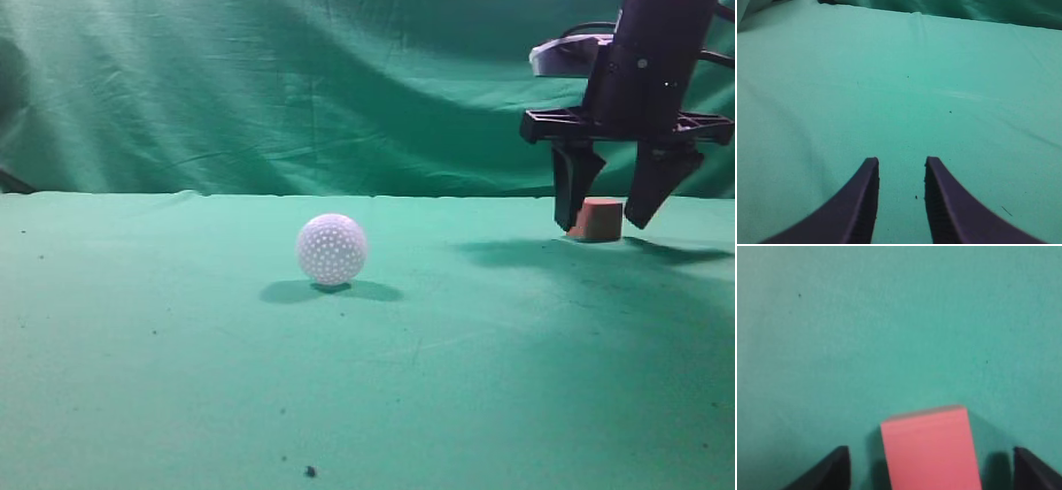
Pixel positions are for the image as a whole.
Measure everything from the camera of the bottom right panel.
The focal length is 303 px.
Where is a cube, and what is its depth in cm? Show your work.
Pixel: (929, 454)
Endpoints: (887, 463), (974, 448)
Size in the image = √((974 − 887)² + (463 − 448)²) = 88 px
True size ≈ 3.2 cm
Depth = focal length × true size ÷ size in the image = 303 × 3.2 ÷ 88 = 11.0 cm
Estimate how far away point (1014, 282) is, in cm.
13.6
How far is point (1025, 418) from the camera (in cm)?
13.7
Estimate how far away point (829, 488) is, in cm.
9.6
